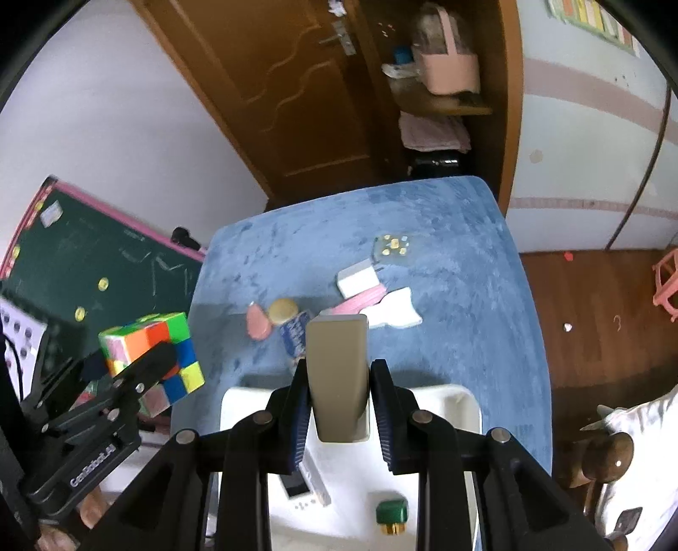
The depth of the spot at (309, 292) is 42 centimetres.
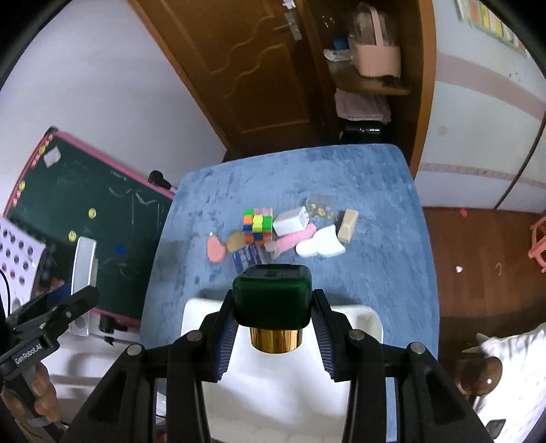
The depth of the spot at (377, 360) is 6 centimetres.
